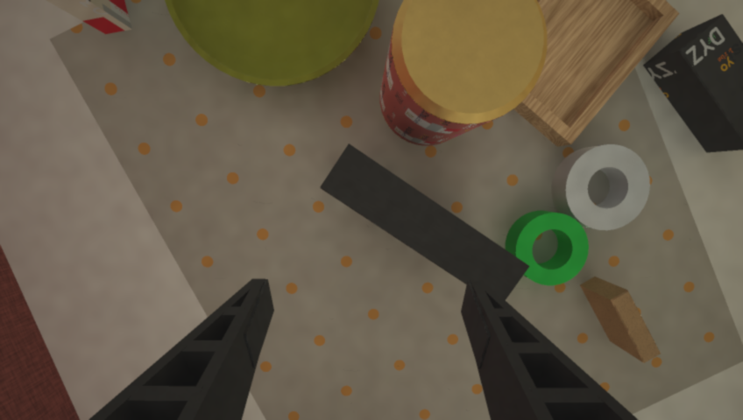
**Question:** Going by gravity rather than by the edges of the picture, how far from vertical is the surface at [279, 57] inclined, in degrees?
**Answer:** Approx. 90 degrees.

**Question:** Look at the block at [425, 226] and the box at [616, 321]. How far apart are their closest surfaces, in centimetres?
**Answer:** Approx. 10.6 cm.

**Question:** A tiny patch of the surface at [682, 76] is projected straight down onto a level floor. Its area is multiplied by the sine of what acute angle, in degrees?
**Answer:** Approx. 0 degrees.

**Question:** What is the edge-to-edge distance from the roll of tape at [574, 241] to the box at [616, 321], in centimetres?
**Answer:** Approx. 2.1 cm.

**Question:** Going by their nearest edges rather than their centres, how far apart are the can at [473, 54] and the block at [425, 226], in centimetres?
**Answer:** Approx. 3.3 cm.

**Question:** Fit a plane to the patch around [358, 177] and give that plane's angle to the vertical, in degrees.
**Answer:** Approx. 90 degrees.

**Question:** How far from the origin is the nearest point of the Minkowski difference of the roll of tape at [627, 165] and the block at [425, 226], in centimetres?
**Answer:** Approx. 7.6 cm.

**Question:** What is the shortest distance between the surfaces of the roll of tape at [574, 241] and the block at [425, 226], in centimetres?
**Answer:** Approx. 3.2 cm.

